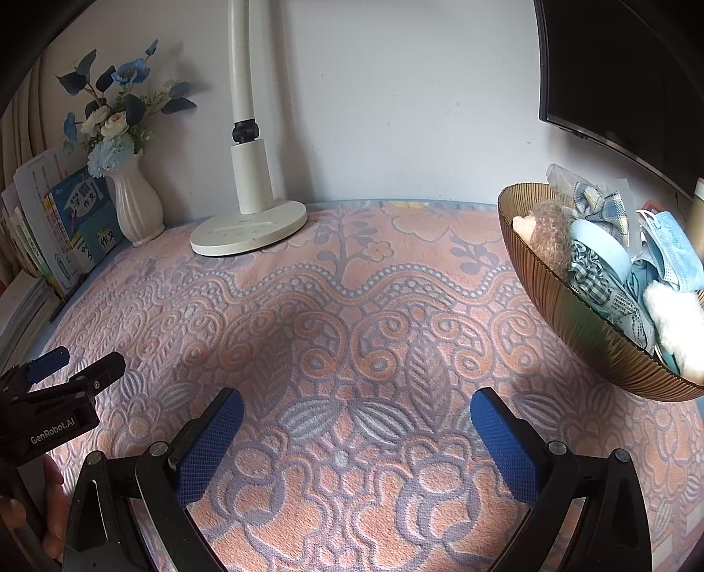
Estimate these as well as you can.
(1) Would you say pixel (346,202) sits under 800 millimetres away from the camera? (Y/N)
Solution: Y
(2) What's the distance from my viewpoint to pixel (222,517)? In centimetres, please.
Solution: Somewhere near 9.6 centimetres.
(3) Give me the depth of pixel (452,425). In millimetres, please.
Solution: Pixel (452,425) sits about 131 millimetres away.
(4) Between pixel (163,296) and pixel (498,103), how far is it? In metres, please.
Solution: Around 0.490 metres, point to point.
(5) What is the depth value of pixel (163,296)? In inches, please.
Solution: That's 9.0 inches.
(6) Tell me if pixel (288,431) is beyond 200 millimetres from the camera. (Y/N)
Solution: N
